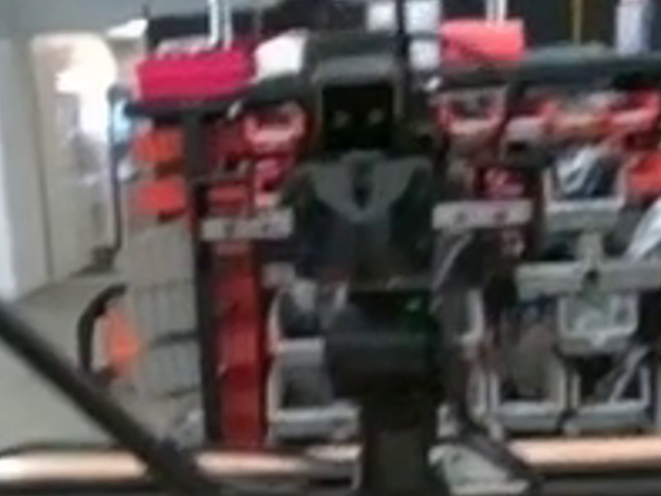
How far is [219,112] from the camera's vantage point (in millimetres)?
2432

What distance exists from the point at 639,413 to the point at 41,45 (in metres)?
3.417

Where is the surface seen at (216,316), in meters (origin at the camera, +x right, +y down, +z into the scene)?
(-0.286, 0.171, 2.655)

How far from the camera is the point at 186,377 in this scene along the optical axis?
279.9 centimetres

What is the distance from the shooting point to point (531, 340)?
2.302m

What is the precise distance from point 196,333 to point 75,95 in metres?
2.472

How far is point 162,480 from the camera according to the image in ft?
2.452

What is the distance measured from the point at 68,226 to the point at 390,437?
4312mm

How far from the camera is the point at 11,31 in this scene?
4.834 m

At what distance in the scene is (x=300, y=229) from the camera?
1.877 feet

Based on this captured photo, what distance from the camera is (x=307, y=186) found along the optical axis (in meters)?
0.566

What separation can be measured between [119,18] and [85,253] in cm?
104.9

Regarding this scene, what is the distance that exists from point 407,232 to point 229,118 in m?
1.951

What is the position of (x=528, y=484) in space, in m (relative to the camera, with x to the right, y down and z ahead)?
(0.132, 0.162, 0.748)

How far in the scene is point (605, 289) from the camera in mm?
2235

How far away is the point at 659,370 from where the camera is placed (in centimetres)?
239.2

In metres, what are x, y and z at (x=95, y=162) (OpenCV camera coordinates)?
(-1.072, -0.383, 4.893)
